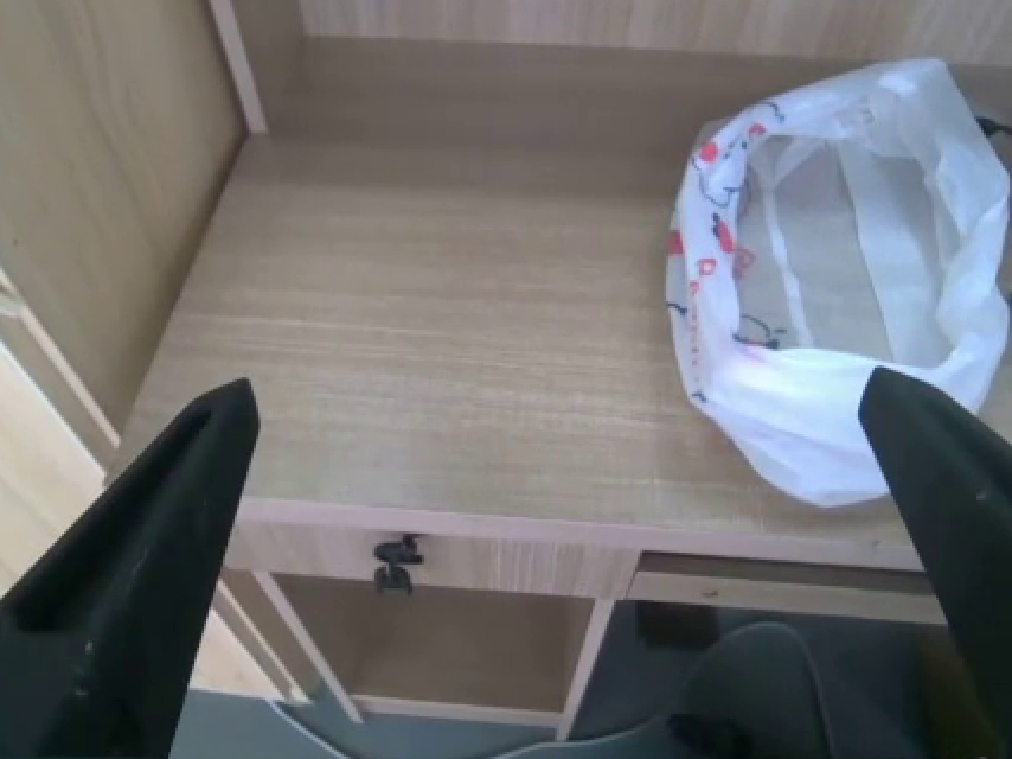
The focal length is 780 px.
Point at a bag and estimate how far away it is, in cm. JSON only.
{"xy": [840, 254], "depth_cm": 53.6}
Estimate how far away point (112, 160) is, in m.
0.456
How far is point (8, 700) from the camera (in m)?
0.072
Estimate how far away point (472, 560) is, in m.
0.503
